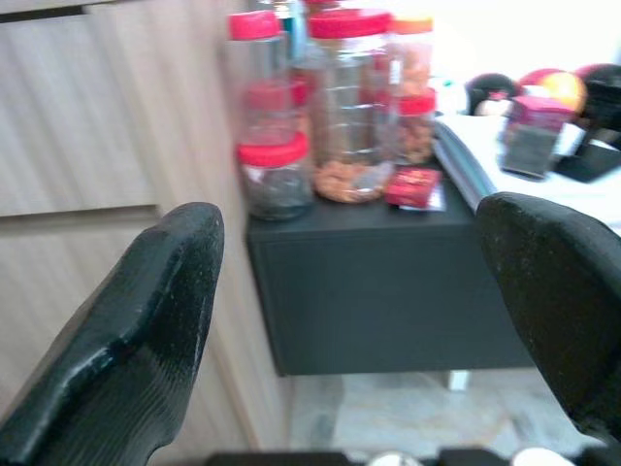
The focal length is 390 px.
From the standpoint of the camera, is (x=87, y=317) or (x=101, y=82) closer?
(x=87, y=317)

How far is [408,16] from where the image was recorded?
1.906ft

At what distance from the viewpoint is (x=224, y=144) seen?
47.6 cm

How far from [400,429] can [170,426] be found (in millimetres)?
897

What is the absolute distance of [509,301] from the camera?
0.291 feet

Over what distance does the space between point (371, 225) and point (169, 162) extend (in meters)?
0.29

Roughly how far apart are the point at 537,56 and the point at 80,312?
0.94 m

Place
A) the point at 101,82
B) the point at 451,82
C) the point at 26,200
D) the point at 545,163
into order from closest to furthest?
the point at 101,82 → the point at 26,200 → the point at 545,163 → the point at 451,82

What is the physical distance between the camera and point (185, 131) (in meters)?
0.36

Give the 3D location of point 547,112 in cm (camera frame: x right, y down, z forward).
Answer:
(32.4, -15.3, 52.6)

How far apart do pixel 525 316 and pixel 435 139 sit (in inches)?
25.97

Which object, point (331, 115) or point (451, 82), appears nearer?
point (331, 115)

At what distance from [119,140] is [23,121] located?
6.8 centimetres

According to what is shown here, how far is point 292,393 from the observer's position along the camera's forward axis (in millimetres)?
889

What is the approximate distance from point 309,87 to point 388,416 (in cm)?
71.0

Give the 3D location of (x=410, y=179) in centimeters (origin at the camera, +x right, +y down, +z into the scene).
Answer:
(15.4, -7.0, 58.6)

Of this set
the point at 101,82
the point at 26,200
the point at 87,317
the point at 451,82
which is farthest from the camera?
the point at 451,82

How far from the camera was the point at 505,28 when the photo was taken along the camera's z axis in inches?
29.56

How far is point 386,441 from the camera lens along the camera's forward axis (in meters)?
0.82

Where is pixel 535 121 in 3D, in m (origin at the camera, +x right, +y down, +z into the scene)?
(0.303, -0.138, 0.520)

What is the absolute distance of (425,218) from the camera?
0.54m

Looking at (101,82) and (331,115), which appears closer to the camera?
(101,82)

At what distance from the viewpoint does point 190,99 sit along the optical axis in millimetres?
376
